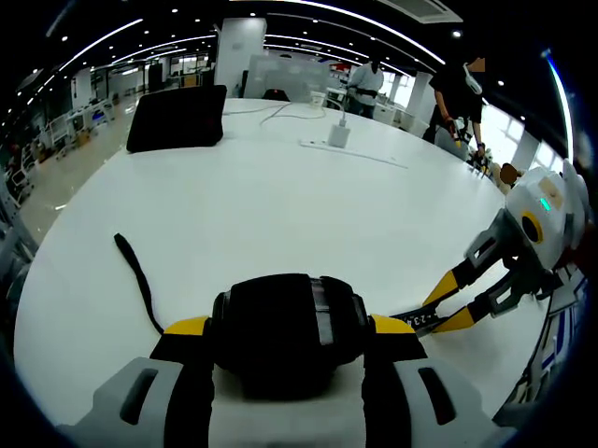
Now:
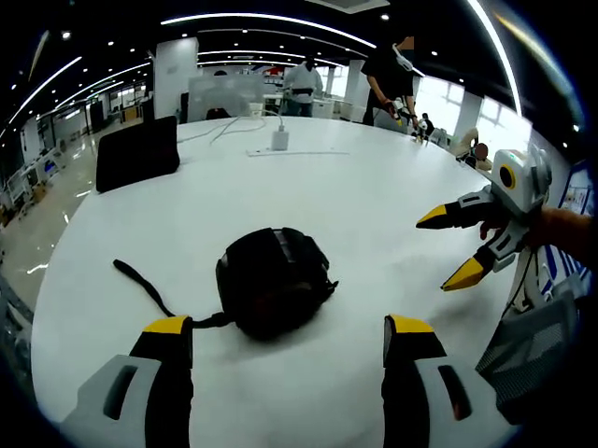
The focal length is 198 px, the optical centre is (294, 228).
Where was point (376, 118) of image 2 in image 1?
[436, 135]
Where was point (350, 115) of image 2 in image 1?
[411, 127]
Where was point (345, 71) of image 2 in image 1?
[411, 81]
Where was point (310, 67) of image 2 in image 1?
[376, 70]
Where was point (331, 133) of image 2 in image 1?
[392, 141]
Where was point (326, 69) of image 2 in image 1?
[392, 75]
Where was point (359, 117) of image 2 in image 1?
[420, 131]
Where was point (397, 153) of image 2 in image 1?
[455, 179]
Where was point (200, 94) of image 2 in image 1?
[261, 74]
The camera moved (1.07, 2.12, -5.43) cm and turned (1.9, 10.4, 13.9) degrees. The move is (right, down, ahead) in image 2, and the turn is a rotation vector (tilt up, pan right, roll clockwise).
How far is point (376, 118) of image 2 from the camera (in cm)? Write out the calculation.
In image 1: (436, 135)
Lens distortion: too large to triangulate
Estimated depth ≈ 127.5 cm
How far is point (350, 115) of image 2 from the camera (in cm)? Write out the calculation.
In image 1: (411, 127)
Lens distortion: too large to triangulate
Estimated depth ≈ 487.2 cm
